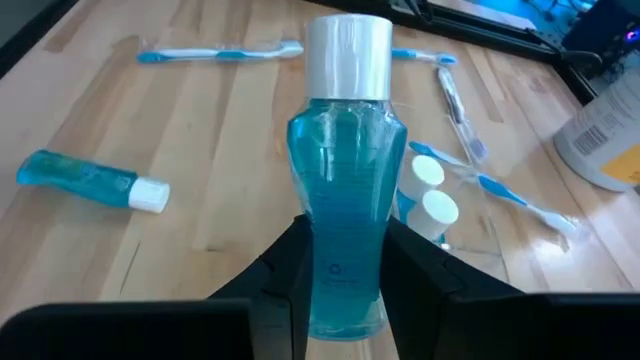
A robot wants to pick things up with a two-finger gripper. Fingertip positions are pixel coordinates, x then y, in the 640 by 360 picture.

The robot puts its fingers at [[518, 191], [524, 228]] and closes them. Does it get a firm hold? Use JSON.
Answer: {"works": true}

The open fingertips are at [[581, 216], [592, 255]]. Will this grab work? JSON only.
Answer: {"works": false, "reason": "misses"}

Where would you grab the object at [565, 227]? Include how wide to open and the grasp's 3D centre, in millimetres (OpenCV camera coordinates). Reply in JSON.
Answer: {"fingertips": [[517, 189], [530, 234]], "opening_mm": 57, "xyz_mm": [212, 35, 334]}

